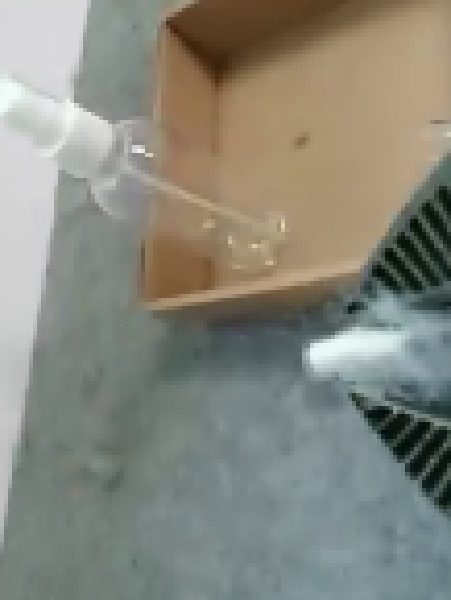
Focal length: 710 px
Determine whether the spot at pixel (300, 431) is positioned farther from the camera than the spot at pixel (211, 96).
no
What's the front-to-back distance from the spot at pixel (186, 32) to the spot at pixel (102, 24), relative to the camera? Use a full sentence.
From the camera, the spot at pixel (102, 24) is more distant than the spot at pixel (186, 32) by 11.3 centimeters.
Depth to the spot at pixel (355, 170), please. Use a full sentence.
The spot at pixel (355, 170) has a depth from the camera of 31.7 centimeters.
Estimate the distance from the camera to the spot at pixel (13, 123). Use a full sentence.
The distance from the camera to the spot at pixel (13, 123) is 25.2 centimeters.
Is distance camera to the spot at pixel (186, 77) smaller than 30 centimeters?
no
